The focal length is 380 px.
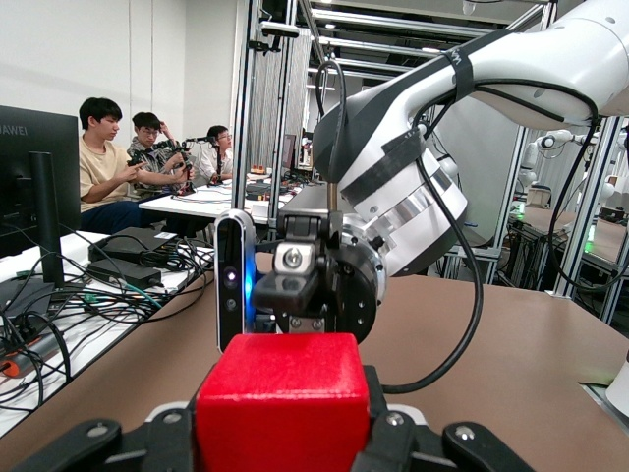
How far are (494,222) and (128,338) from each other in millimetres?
2013

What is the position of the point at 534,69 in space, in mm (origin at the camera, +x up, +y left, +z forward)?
(161, -204, 356)

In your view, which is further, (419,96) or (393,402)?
(393,402)

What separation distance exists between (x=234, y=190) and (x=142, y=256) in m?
0.453

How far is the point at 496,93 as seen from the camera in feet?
1.230

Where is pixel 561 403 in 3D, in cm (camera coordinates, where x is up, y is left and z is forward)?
(-31.1, -46.4, 71.7)

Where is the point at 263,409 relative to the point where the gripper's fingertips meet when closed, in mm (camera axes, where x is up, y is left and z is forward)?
(14, 5, -57)

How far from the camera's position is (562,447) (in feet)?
1.971

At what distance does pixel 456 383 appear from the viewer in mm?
745

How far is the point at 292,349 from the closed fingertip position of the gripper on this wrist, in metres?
0.033

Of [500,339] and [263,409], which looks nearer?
[263,409]

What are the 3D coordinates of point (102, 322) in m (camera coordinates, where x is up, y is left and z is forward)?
(-0.182, 0.477, 0.840)

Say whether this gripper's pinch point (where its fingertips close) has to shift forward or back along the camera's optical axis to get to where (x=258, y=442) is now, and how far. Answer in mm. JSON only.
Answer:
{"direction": "back", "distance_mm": 56}

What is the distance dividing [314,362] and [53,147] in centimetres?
112.1

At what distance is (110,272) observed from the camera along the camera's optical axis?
104.1 cm

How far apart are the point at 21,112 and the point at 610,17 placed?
3.493 feet

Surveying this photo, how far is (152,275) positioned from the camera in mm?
1088

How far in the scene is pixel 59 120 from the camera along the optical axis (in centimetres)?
98.5

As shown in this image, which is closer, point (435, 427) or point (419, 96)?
point (419, 96)

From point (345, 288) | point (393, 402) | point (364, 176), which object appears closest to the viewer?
point (345, 288)

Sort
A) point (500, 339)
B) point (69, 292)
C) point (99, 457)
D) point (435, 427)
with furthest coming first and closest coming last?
point (500, 339) > point (69, 292) > point (435, 427) > point (99, 457)

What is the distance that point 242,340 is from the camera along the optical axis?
0.491 ft

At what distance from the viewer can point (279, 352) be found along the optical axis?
0.449 feet

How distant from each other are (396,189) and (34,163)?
90.6 centimetres

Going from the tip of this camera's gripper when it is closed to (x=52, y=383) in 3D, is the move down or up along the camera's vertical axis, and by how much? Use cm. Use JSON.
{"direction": "down", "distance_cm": 17.7}

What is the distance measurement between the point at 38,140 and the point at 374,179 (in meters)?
0.946

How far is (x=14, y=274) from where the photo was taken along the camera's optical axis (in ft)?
3.315
